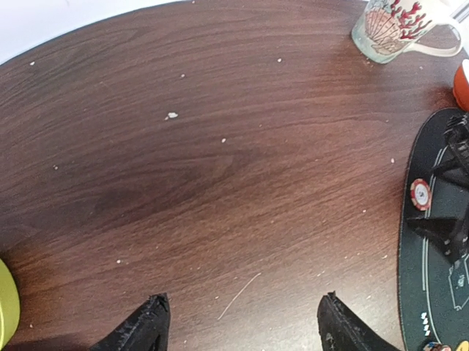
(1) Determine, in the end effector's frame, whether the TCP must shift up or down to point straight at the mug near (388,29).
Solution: up
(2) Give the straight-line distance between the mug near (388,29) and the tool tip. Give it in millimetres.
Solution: about 334 millimetres
